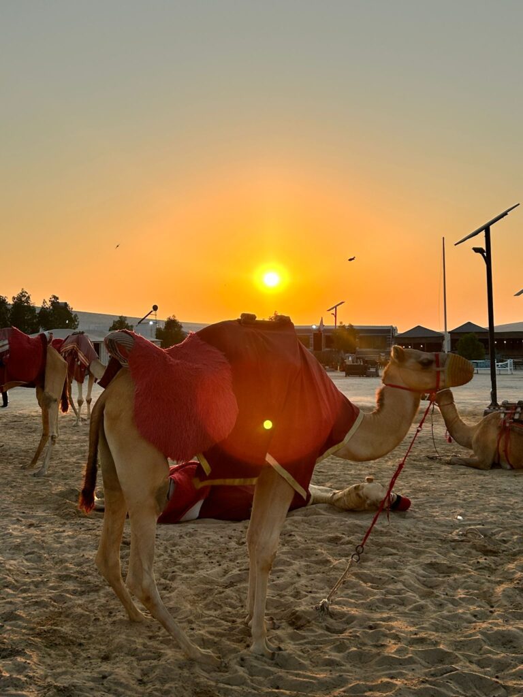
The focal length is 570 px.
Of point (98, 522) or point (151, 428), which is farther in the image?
point (98, 522)

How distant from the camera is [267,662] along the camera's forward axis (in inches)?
133

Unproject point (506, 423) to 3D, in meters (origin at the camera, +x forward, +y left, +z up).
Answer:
(9.04, -3.88, -1.19)

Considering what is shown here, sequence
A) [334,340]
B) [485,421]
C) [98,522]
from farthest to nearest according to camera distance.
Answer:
1. [334,340]
2. [485,421]
3. [98,522]

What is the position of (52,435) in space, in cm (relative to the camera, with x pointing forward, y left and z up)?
(882, 323, -134)

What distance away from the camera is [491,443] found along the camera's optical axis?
29.8 feet

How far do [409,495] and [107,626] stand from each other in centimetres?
469

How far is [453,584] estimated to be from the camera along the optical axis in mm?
4492

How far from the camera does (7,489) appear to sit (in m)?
7.50

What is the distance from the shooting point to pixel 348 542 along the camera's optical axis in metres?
5.42

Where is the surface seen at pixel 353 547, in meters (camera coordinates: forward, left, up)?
(5.30, -0.85, -1.85)

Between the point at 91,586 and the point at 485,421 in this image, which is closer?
the point at 91,586

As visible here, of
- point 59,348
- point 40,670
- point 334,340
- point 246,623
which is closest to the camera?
point 40,670

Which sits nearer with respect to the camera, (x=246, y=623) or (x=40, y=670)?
(x=40, y=670)

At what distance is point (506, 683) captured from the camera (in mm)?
3127

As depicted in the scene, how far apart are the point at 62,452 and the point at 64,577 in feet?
19.5

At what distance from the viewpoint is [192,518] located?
20.1ft

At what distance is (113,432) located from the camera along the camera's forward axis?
3352 mm

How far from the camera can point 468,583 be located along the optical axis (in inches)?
177

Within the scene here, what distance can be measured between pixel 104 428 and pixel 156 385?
44 cm

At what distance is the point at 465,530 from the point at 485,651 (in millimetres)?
2434

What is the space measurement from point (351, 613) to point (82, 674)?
1.81 m

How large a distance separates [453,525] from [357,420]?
9.39 feet
